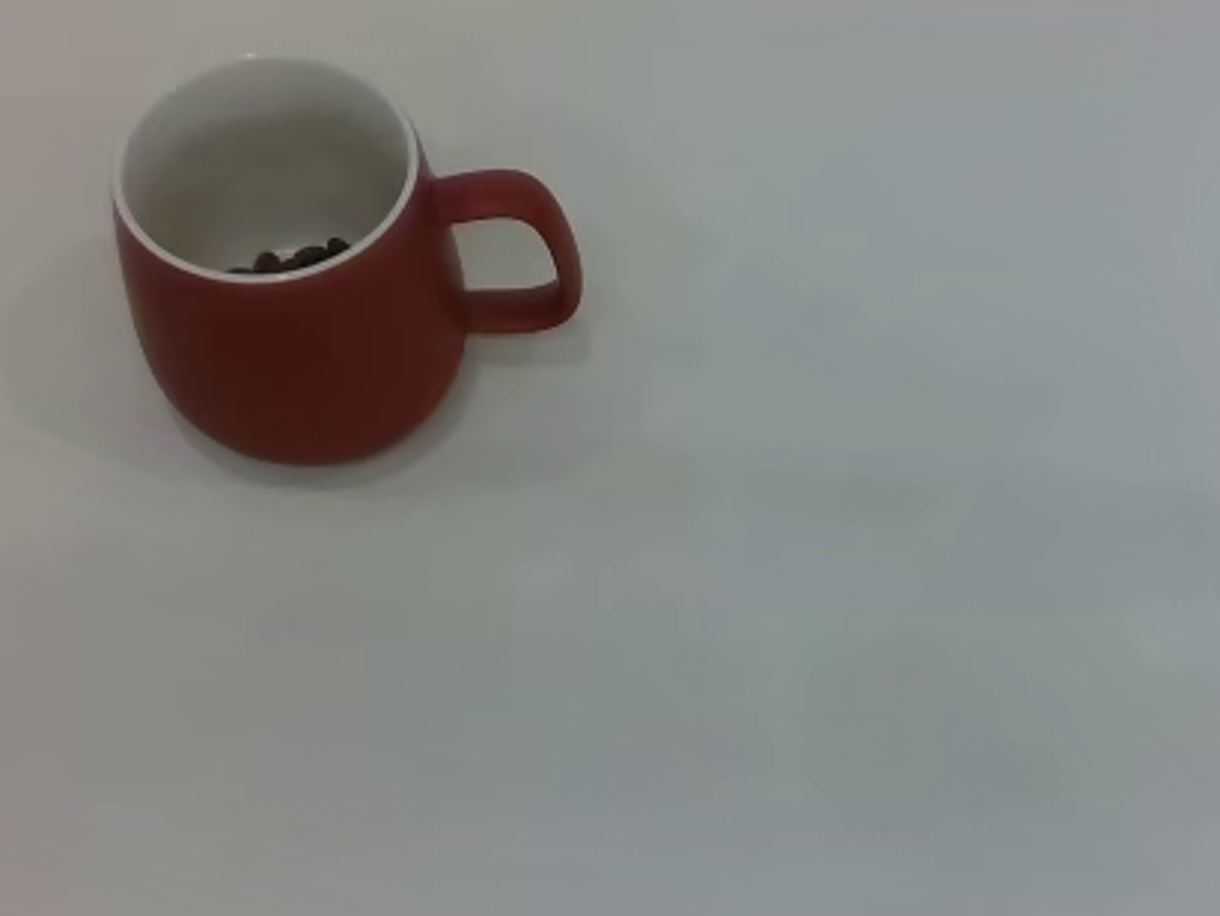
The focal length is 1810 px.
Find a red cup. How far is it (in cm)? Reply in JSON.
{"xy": [319, 364], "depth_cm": 48.8}
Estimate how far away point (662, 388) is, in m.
0.550
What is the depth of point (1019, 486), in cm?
53.8
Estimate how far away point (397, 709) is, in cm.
49.8
